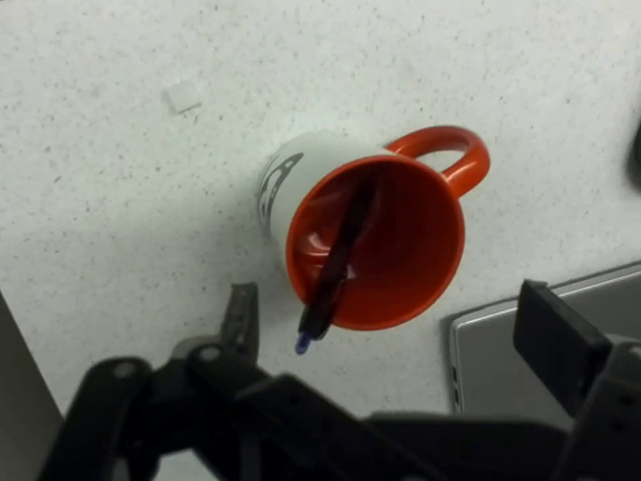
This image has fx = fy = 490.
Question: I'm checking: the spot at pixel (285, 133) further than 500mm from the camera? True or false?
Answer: false

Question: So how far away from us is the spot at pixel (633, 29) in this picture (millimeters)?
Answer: 326

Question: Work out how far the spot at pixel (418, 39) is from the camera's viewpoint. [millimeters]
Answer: 293

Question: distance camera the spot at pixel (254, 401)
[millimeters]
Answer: 91

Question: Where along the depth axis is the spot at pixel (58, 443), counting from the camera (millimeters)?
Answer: 85

